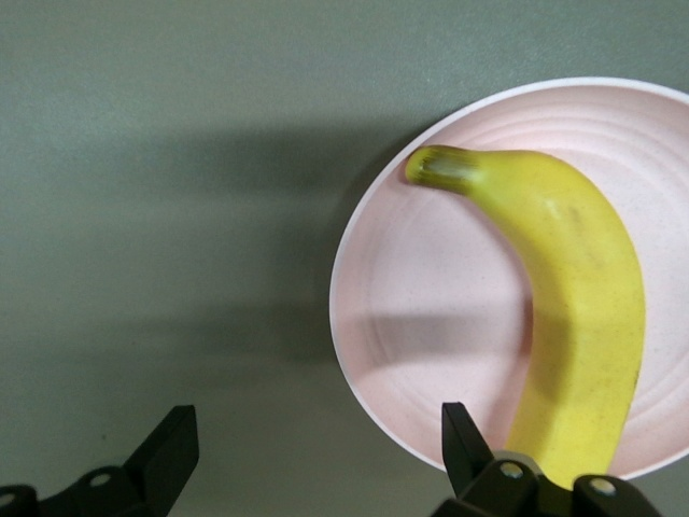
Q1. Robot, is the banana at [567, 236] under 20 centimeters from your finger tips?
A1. Yes.

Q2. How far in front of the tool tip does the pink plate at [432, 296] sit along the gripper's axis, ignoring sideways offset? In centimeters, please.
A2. 5.0 centimeters.

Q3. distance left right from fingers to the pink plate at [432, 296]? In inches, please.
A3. Right by 2.1 inches.

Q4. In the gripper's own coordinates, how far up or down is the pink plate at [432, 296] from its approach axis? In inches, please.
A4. Up by 1.4 inches.

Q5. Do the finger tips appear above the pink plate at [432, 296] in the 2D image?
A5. No.

